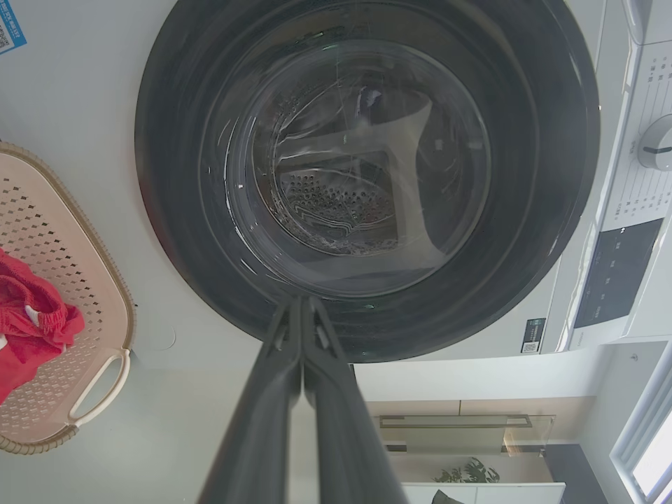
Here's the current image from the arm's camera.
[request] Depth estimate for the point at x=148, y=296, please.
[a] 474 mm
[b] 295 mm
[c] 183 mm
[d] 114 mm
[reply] [a]
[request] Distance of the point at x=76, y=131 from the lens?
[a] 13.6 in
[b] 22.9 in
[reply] [a]
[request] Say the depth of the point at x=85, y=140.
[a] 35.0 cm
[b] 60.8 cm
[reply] [a]
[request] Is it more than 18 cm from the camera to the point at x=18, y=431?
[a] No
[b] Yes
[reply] [b]
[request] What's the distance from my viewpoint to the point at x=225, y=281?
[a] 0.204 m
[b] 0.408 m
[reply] [b]
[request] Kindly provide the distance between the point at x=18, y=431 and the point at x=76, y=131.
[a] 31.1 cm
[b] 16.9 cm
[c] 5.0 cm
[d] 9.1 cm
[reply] [a]
